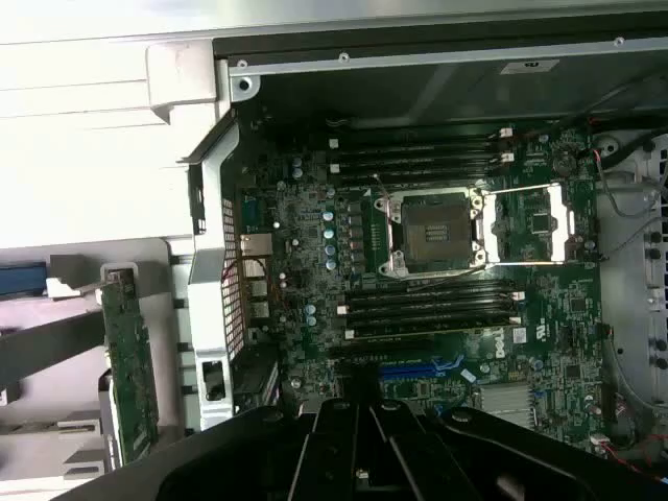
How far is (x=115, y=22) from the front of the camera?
1.190ft

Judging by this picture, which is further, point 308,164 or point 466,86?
point 308,164

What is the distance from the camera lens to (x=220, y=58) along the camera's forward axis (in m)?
0.200

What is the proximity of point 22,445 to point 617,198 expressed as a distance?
22.90 inches

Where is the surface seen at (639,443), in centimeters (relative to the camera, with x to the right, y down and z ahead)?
(27.2, 16.6, 36.0)

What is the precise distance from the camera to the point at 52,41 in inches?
14.30

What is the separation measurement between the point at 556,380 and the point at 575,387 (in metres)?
0.018

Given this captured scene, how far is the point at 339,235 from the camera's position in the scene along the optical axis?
349mm

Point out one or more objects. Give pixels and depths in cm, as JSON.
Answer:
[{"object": "gpu", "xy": [129, 366], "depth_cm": 30.9}, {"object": "open processor socket", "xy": [434, 235], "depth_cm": 35.0}, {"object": "motherboard", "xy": [303, 312], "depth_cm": 35.1}]

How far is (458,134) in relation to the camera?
0.349m

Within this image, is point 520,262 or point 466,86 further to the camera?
point 520,262

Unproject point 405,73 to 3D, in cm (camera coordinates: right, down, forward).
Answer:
(4.0, -10.2, 22.8)

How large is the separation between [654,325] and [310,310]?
31.4 cm

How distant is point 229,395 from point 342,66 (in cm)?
17.2

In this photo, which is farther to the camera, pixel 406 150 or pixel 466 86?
pixel 406 150

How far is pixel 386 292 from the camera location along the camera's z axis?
350mm

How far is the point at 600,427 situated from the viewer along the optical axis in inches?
14.16

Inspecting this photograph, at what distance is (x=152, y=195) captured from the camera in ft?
1.205
